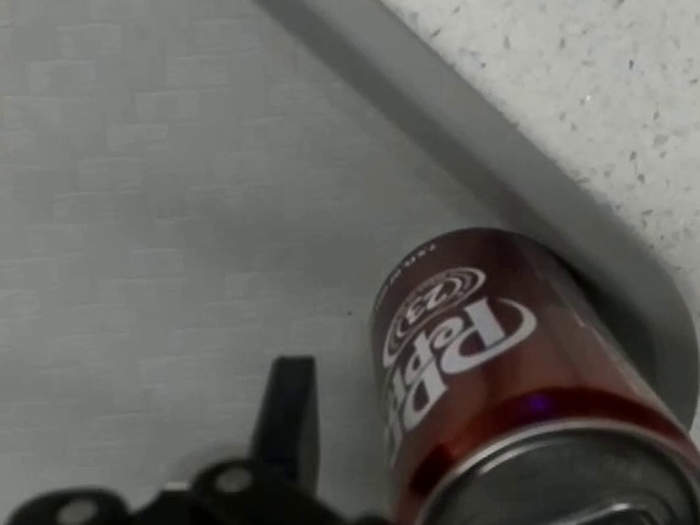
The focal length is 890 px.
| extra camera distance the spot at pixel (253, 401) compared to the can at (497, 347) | 9 cm. |
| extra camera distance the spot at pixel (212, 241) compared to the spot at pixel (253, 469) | 12 cm. |
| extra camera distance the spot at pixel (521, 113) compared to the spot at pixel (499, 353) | 6 cm. |
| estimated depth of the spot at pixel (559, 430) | 14 cm. |
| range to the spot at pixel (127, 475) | 26 cm. |
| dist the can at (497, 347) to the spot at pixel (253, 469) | 7 cm. |
